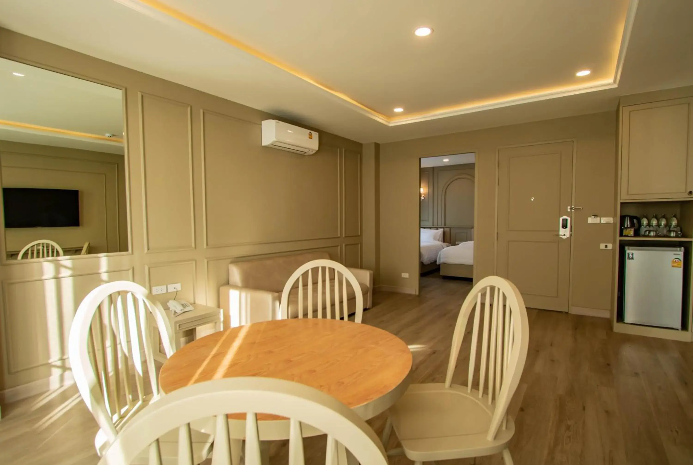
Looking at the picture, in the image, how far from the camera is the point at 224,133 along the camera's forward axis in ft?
11.8

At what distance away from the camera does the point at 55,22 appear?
85.7 inches

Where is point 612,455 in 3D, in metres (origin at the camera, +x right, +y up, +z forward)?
(1.37, -1.15, 1.79)

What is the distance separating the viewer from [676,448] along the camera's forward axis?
6.04 ft

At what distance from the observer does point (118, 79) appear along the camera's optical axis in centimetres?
276

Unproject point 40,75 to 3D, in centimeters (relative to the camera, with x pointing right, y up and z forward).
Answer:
(-213, 110, 242)

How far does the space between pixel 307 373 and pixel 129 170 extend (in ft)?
8.30

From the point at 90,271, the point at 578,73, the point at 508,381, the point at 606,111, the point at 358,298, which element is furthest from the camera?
the point at 606,111

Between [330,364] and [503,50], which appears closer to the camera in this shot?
[330,364]

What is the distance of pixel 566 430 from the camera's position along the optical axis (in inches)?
79.0

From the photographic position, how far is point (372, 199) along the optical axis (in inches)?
224

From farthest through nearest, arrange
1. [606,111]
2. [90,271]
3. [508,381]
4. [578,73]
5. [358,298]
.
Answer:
[606,111] → [578,73] → [90,271] → [358,298] → [508,381]

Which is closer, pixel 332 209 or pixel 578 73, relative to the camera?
pixel 578 73

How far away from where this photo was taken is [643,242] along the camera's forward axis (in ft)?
12.9

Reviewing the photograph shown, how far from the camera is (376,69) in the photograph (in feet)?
10.3

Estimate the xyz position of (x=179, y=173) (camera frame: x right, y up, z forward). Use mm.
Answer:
(-1543, 544, 3207)

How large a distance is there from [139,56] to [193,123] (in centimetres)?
76

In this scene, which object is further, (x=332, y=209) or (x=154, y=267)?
(x=332, y=209)

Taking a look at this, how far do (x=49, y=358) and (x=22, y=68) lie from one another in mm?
2022

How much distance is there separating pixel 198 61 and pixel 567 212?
4396 millimetres

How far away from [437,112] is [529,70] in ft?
4.32

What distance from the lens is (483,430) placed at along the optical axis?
127cm

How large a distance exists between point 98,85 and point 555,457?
12.7 ft
